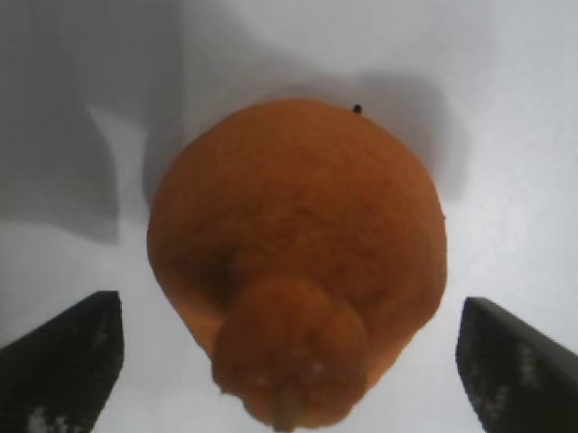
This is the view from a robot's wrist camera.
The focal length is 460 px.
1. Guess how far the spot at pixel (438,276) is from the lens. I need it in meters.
~0.131 meters
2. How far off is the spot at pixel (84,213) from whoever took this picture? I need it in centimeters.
~16.0 centimeters
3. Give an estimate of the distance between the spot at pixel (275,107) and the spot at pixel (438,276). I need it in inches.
~2.6 inches
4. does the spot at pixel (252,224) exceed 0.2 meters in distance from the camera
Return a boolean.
False
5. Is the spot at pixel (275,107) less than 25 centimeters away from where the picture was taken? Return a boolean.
True
